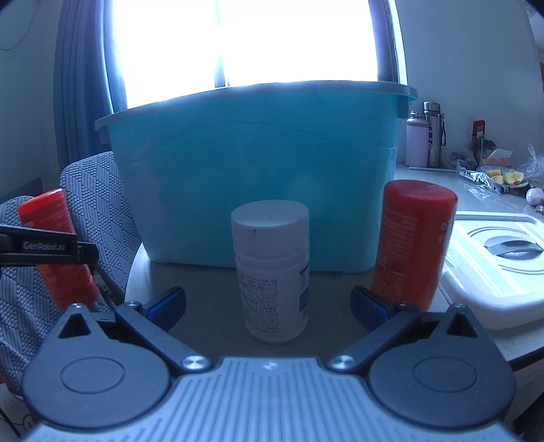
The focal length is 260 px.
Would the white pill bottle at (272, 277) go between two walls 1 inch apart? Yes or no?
no
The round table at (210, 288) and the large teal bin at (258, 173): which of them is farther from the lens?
the round table
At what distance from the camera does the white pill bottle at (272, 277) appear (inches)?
5.6 inches
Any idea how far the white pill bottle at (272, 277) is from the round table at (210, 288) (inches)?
4.3 inches
